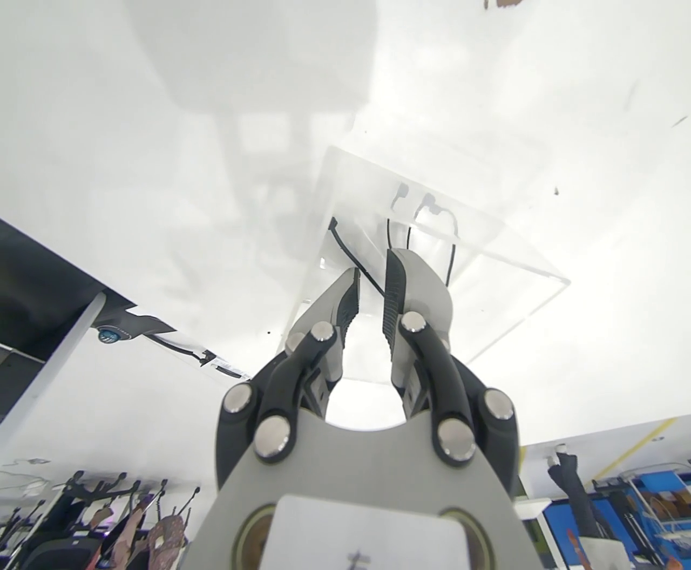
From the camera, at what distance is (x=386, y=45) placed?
7.8 cm

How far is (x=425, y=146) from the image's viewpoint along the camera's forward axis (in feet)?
0.319

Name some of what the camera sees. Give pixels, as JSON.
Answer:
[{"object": "clear plastic plate", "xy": [486, 271]}, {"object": "zip tie", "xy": [356, 261]}]

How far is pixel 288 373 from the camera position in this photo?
0.074 metres

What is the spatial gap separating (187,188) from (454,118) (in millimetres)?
113

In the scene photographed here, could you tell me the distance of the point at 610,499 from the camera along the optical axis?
3.650m

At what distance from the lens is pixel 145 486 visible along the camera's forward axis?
2.414 meters

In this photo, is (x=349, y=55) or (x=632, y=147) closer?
(x=349, y=55)

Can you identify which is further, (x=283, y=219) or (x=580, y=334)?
(x=580, y=334)

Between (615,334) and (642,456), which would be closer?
(615,334)

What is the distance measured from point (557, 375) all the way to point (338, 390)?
0.214 metres

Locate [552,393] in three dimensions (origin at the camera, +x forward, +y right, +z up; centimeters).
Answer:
(26.1, 20.2, -13.8)

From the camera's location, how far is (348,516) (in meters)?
0.046

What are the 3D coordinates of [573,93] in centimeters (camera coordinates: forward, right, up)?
(8.9, 7.7, 6.4)

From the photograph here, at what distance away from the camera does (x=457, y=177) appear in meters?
0.106

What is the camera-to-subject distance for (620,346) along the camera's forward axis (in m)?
0.205

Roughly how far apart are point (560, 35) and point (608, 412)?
0.421 metres

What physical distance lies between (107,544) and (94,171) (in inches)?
148.35
